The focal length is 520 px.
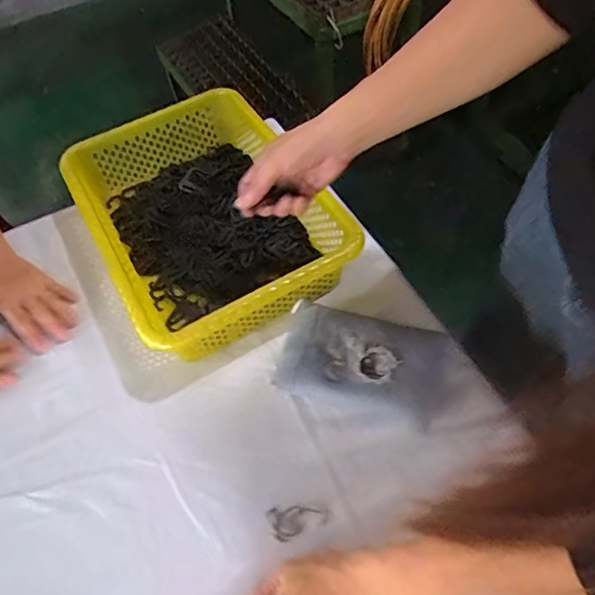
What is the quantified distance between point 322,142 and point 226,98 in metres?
0.321

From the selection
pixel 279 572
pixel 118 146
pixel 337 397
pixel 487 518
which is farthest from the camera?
pixel 118 146

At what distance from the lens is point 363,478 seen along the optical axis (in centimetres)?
48.9

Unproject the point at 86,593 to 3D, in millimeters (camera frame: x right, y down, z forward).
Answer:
(-187, 261, 459)

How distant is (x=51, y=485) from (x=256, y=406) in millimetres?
215

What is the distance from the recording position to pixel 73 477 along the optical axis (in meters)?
0.519

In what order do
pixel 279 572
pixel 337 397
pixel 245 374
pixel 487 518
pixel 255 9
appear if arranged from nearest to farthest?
pixel 487 518 < pixel 279 572 < pixel 337 397 < pixel 245 374 < pixel 255 9

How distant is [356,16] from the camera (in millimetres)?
1213

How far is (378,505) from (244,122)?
1.819ft

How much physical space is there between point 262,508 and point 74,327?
314 mm

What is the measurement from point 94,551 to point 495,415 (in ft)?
1.296

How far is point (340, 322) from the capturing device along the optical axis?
561 millimetres

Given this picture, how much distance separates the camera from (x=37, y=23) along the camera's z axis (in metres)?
2.257

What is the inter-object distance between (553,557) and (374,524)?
0.203 meters

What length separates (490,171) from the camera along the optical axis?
590 millimetres

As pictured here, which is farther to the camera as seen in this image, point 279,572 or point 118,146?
point 118,146

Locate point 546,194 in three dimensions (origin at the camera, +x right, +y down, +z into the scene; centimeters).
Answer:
(23.3, -9.6, 48.8)

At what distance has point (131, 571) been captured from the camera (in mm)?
466

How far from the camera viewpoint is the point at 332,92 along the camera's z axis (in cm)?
127.9

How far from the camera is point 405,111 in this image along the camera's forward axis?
44.9 cm

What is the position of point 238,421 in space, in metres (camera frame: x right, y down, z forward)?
(-0.061, 0.128, 0.539)

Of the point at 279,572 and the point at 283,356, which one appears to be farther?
the point at 283,356

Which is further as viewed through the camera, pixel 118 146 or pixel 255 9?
pixel 255 9
